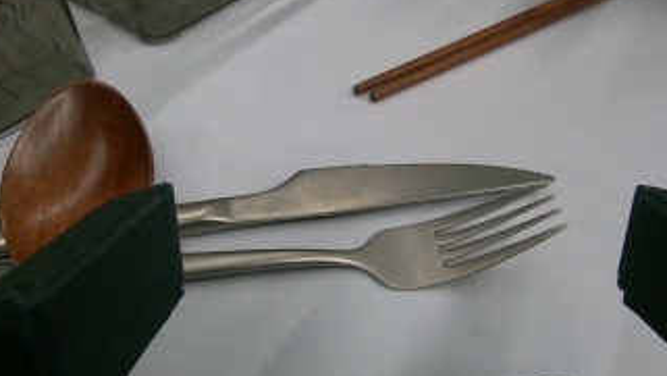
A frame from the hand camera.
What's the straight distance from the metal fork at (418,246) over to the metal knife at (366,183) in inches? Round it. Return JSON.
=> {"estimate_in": 1}
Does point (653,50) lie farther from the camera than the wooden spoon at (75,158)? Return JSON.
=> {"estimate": true}
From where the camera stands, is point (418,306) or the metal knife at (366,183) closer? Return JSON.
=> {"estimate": "point (418,306)"}
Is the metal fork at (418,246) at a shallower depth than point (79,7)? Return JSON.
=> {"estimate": true}
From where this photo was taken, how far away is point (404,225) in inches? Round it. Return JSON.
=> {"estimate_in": 6}
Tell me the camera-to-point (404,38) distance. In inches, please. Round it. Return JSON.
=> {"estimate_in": 9}
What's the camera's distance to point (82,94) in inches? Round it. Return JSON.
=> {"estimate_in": 6}
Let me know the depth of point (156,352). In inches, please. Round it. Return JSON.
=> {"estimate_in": 5}
